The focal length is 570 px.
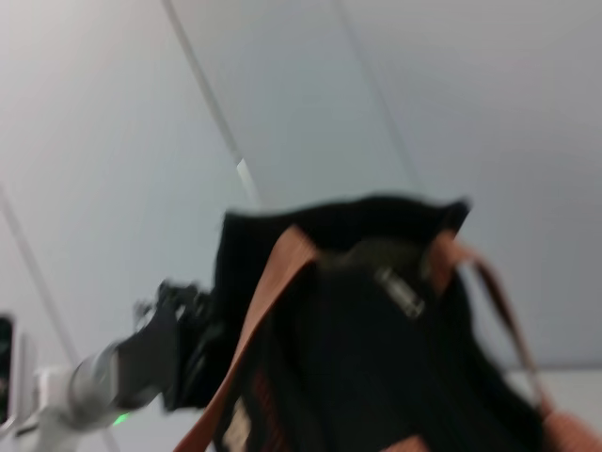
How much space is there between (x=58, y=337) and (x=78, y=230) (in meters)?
0.17

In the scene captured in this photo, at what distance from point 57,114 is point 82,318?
33.9 centimetres

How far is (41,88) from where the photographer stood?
3.103 ft

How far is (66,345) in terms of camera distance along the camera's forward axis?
2.953ft

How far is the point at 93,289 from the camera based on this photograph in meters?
0.94

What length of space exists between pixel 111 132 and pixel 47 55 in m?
0.16

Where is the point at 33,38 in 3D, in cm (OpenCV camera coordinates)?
(-45.2, -31.2, 94.9)

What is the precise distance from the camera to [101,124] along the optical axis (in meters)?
0.98

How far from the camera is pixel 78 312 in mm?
917

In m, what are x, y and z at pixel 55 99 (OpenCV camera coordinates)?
(-0.417, -0.212, 0.953)

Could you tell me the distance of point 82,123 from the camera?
96.6 centimetres

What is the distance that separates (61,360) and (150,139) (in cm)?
38.9

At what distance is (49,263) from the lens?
0.91m

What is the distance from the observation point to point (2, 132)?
35.72 inches

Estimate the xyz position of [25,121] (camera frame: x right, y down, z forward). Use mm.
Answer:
(-454, -171, 927)

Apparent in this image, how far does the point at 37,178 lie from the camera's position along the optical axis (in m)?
0.92

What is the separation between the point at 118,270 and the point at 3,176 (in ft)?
0.75

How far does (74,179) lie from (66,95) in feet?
0.47
